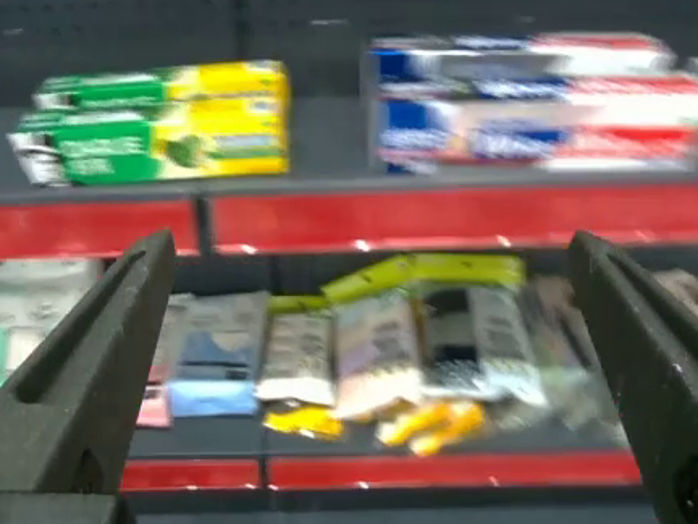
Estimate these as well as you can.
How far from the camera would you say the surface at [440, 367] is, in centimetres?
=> 63.7 centimetres.
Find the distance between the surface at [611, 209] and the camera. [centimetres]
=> 38.5 centimetres.
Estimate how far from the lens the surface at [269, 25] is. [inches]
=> 22.7 inches.
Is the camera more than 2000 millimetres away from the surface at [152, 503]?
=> No.
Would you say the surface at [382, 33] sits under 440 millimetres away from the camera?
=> No.
